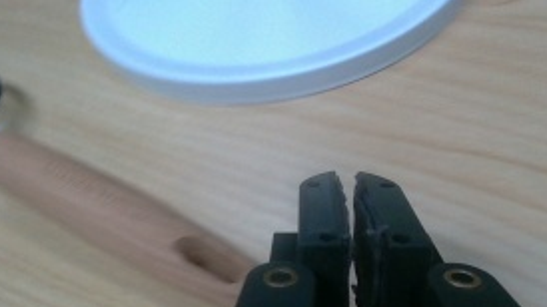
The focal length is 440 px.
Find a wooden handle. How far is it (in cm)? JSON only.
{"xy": [110, 214], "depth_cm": 13.7}
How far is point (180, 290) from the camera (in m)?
0.140
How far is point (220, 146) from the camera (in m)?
0.173
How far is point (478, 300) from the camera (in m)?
0.067
